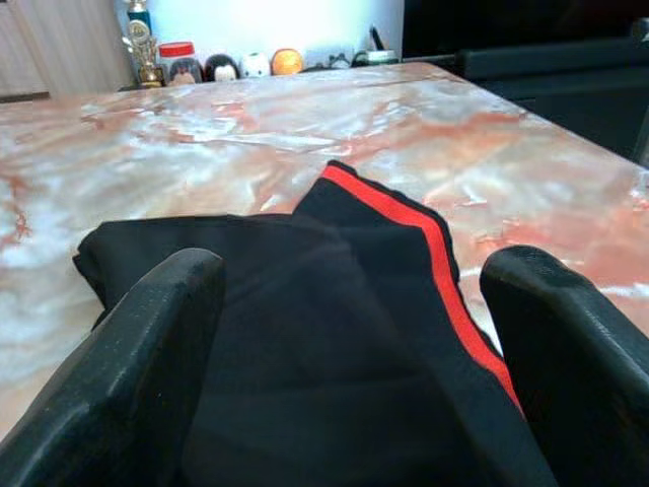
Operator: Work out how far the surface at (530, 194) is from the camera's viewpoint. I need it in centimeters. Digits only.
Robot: 30.7
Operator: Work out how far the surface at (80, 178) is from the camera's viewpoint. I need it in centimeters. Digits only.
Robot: 38.2
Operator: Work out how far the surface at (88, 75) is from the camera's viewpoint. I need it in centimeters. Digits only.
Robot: 91.3
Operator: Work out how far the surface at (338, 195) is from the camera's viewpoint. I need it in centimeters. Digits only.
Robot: 26.3
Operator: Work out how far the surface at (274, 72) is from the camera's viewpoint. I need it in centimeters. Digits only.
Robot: 129.0
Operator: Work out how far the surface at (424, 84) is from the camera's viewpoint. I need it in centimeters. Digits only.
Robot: 62.4
